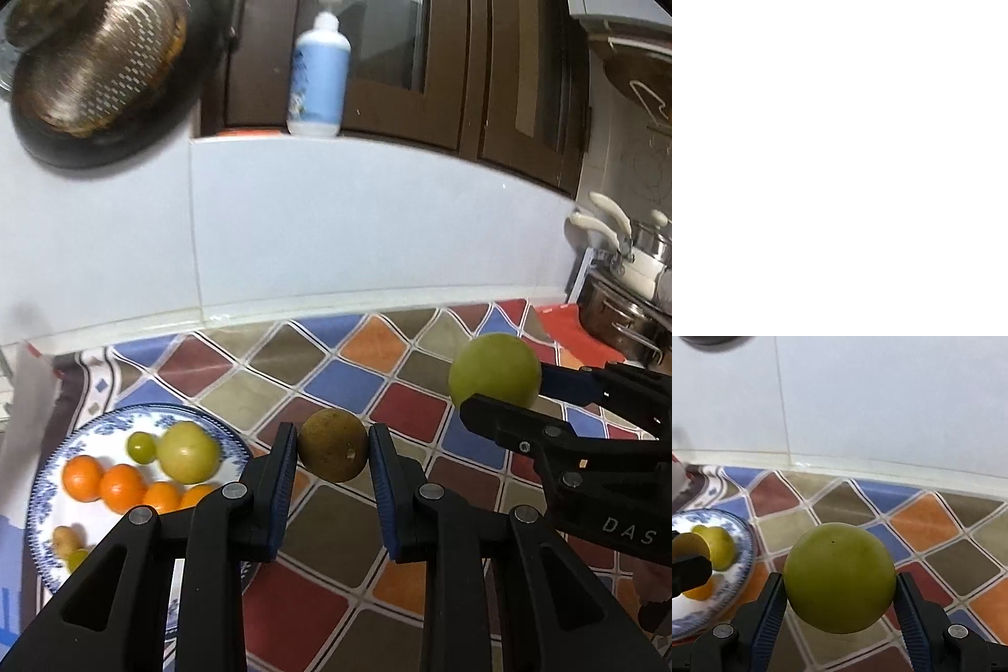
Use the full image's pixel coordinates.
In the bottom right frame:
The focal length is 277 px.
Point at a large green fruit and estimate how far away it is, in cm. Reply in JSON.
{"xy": [841, 577], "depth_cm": 9.7}
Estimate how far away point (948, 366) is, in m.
0.27
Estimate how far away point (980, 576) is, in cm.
27.0
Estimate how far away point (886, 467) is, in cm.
36.4
